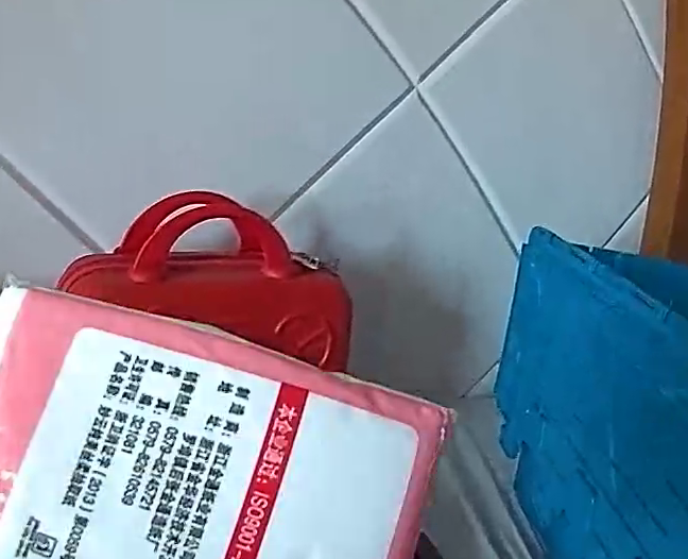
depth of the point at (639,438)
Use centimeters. 44.5
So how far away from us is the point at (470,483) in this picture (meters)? 0.740
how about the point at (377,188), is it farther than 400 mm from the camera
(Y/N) Y
